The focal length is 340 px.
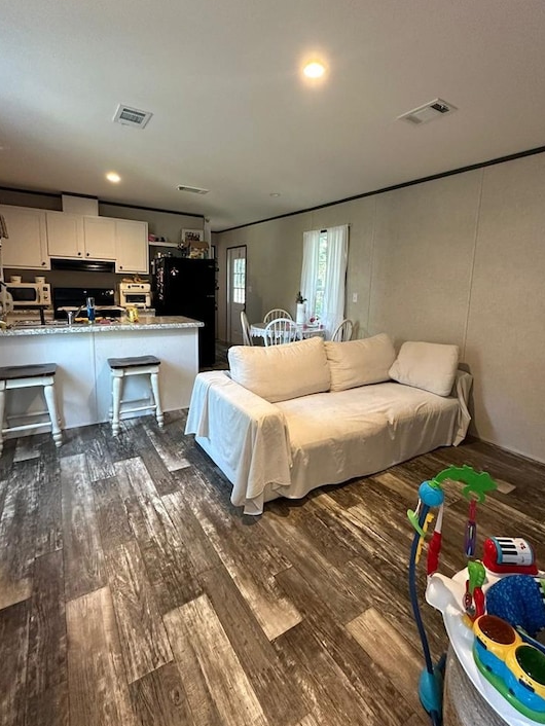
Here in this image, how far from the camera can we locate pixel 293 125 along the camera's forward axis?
2.36 meters

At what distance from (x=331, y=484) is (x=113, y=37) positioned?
2870 millimetres

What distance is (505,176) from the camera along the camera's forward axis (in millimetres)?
2714

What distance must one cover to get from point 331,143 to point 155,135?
4.71 ft

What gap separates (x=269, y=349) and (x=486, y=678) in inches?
85.2

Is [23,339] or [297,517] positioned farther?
[23,339]

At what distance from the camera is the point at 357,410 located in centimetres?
261

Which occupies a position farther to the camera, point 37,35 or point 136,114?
point 136,114

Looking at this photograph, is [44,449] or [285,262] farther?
[285,262]

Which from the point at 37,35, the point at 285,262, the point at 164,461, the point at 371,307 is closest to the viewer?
the point at 37,35

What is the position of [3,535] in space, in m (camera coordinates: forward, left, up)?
(1.99, 1.44, -0.91)

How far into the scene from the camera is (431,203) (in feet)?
10.9

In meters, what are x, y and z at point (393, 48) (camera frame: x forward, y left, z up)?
(1.50, -0.59, 1.54)

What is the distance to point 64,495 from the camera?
92.0 inches

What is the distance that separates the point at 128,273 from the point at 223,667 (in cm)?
500

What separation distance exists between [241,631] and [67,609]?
751 millimetres

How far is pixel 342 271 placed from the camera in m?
4.40

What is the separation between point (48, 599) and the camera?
1.64 meters

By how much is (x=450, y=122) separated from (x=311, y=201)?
2.49 meters

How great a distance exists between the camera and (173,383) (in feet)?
12.2

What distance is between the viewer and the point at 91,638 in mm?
1475

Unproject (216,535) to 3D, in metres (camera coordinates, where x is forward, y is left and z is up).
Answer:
(2.02, 0.31, -0.94)

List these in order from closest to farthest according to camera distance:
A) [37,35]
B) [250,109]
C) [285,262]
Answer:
1. [37,35]
2. [250,109]
3. [285,262]
